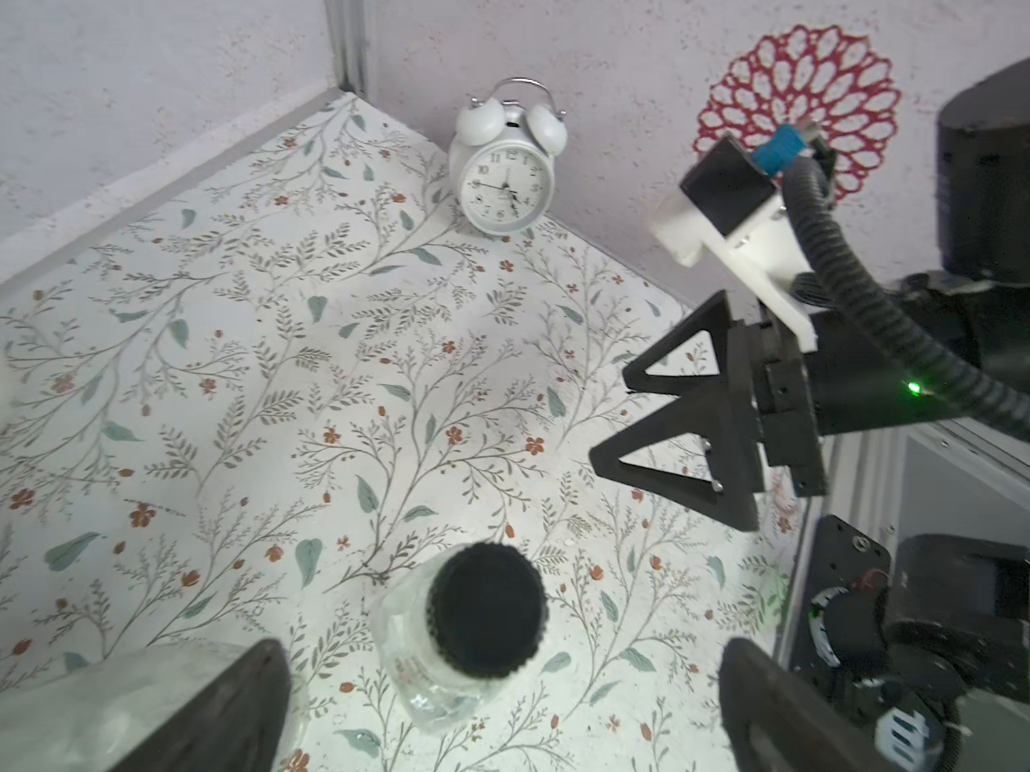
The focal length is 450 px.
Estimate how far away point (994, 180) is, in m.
0.148
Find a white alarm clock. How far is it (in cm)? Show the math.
Location: (509, 142)
Opposite edges: (453, 142), (553, 167)
Span in pixels = √((553 − 453)² + (167 − 142)²) = 103 px
Real span ≈ 10.2 cm
Distance = focal length × real span / span in pixels = 450 × 10.2 / 103 = 44.6 cm
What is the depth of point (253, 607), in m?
0.320
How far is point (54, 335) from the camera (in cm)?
37.8
